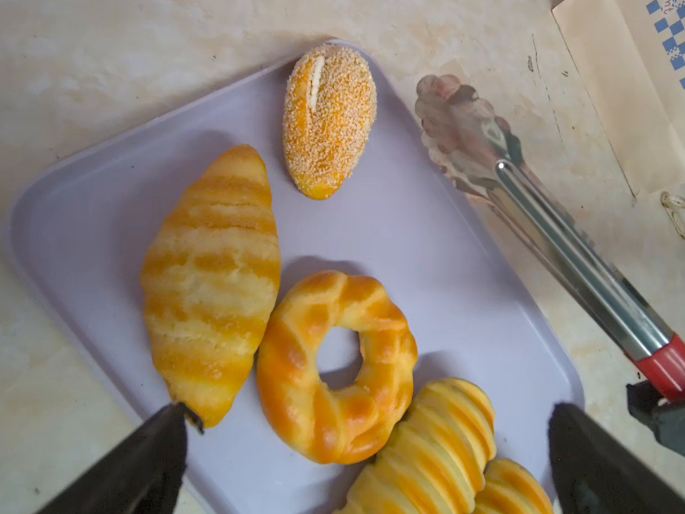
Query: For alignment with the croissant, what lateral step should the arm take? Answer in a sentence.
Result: The left/right displacement of the croissant relative to the tool tip is 73 millimetres left.
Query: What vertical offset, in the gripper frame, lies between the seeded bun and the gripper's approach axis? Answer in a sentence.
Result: The tool-frame vertical offset from the gripper line to the seeded bun comes out to 27 millimetres up.
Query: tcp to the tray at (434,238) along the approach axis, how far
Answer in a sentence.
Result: Counting only the direction the gripper points, the tray is ahead of the jaw tips by 215 millimetres.
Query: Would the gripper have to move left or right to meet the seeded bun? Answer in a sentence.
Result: Horizontally, the seeded bun is offset from the gripper to the left.
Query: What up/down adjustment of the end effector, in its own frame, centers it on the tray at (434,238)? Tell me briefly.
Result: Shift 76 millimetres down.
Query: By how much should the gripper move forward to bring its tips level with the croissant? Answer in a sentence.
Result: The approach-axis offset between the TCP and the croissant is 89 millimetres.
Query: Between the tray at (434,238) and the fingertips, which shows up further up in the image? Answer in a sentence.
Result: In the image, the tray at (434,238) appears further up.
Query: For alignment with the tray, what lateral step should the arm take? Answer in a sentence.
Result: For the fingers to line up with the tray, the hand should shift 60 millimetres right.
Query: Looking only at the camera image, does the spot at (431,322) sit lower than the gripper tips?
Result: No.
